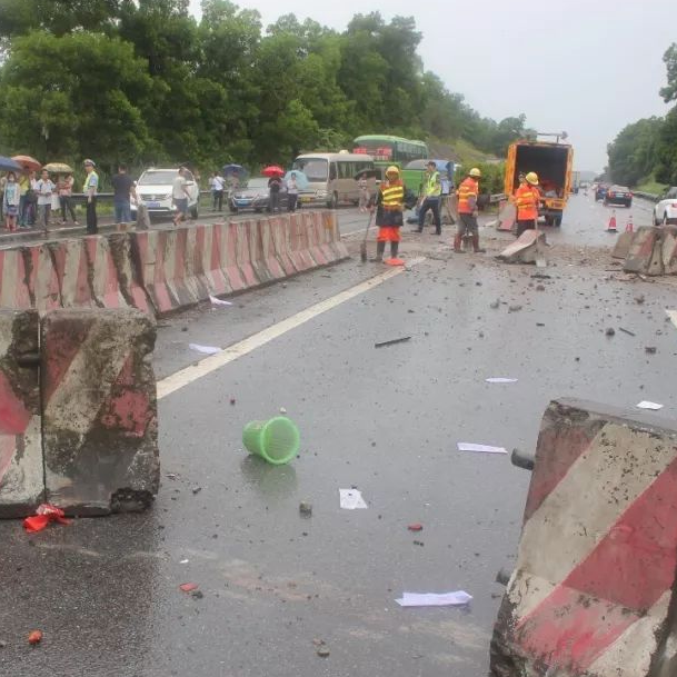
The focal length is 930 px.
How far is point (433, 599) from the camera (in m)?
3.87
